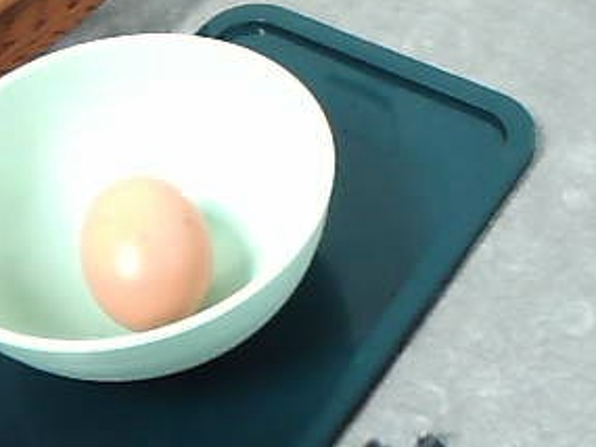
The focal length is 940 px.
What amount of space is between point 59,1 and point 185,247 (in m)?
0.17

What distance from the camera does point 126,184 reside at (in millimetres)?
322

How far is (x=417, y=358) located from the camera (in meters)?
0.33

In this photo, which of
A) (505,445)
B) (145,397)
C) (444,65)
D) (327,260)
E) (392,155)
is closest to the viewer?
(505,445)

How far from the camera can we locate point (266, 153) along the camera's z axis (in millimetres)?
332

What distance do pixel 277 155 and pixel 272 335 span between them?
6.3cm

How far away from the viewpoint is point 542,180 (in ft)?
1.22

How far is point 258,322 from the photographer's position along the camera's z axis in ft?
0.98

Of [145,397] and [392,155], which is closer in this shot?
[145,397]

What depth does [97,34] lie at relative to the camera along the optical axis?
17.71 inches

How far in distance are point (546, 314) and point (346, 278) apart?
74 millimetres

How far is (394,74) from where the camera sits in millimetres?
406

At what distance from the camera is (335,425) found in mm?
307

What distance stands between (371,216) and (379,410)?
0.08 m

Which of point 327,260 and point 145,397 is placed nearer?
point 145,397

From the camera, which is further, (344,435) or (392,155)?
(392,155)

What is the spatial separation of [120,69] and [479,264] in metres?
0.15

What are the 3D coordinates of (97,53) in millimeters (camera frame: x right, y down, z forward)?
(-69, -59, 339)

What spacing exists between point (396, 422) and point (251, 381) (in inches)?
2.01

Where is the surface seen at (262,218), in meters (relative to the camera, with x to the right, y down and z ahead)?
(-0.012, -0.002, 0.338)

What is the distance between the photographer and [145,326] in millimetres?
309

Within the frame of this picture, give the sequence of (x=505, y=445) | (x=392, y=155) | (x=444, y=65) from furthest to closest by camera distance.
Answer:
(x=444, y=65), (x=392, y=155), (x=505, y=445)

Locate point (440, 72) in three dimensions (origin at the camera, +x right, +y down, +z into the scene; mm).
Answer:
(61, -65, 402)
